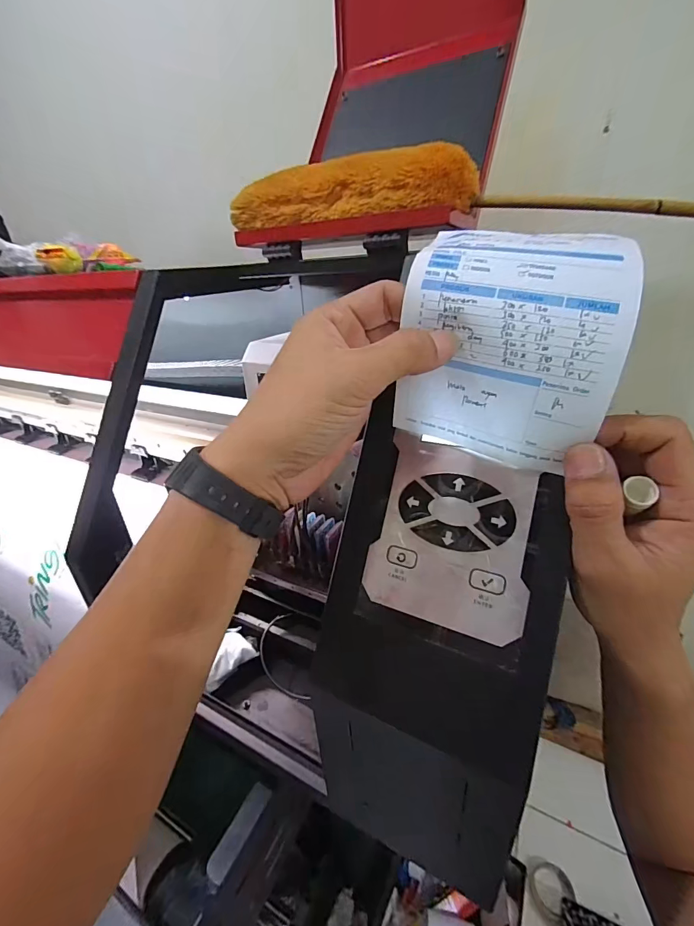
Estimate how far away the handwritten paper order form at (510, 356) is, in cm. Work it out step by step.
Endpoints: (401, 326), (636, 326)
Real size ≈ 12.9 cm
Apparent size = 636 - 401 = 235 px
Focal length ≈ 390 px
Depth = focal length · real size / apparent size = 390 · 12.9 / 235 = 21.4 cm
